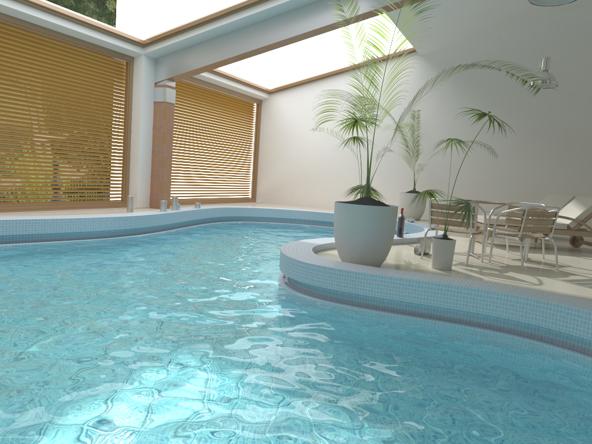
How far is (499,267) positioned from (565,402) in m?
3.13

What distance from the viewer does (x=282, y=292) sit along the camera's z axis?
501 cm

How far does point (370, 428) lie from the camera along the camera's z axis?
2.39 m

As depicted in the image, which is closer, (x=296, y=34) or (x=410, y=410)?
(x=410, y=410)

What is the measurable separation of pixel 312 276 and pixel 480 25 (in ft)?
30.2

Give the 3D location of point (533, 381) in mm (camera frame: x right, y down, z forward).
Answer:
(1448, 972, 3129)

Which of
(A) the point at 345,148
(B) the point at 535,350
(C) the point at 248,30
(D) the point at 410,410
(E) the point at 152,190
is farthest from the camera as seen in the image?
(A) the point at 345,148

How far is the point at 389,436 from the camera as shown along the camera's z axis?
2.33m

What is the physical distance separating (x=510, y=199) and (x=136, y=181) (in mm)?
8676

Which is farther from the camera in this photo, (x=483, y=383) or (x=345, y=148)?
(x=345, y=148)

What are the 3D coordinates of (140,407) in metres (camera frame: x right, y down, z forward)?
(-0.74, 0.89, 2.45)

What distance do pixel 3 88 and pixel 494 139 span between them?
10.4 m

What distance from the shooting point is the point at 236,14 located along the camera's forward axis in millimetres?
9193

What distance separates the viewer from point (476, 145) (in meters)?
12.7

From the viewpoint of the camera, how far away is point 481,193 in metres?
12.7

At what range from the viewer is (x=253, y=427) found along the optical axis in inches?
91.7

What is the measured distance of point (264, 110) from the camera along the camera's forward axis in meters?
15.0

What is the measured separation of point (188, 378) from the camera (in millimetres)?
2817

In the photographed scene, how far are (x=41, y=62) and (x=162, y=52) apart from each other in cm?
235

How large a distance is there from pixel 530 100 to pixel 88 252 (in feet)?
34.2

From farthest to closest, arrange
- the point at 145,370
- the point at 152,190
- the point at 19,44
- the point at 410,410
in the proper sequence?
1. the point at 152,190
2. the point at 19,44
3. the point at 145,370
4. the point at 410,410

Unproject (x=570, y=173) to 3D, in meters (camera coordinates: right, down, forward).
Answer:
(6.35, -1.12, 11.84)

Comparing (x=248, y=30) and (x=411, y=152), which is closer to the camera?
(x=248, y=30)
